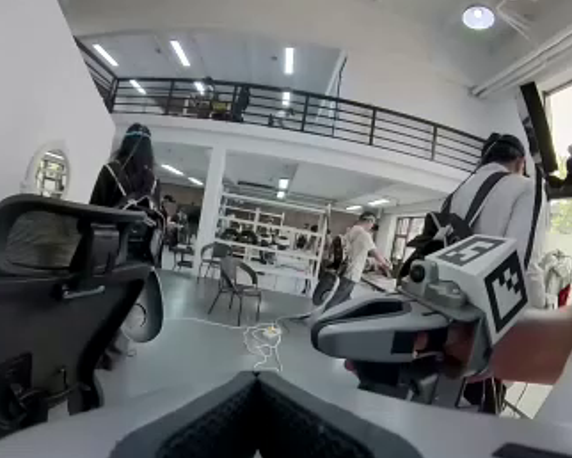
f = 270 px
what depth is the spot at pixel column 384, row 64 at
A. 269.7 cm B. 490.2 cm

B. 490.2 cm

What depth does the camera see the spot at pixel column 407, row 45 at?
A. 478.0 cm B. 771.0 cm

A. 478.0 cm

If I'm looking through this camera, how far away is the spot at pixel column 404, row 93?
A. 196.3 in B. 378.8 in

A. 196.3 in

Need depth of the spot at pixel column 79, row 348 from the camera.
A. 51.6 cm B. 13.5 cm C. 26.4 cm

A. 51.6 cm

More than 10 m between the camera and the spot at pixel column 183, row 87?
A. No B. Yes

A. No

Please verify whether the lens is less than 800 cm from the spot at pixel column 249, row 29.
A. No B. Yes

B. Yes

